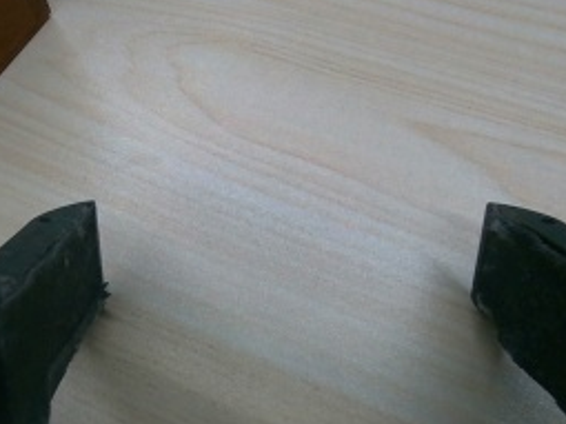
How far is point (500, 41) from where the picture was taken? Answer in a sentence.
The distance from the camera to point (500, 41) is 14.1 cm.
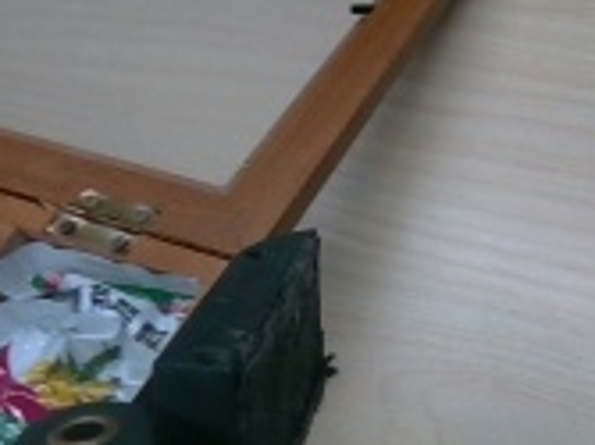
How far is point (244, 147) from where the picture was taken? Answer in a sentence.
The distance from the camera to point (244, 147) is 27.7 cm.
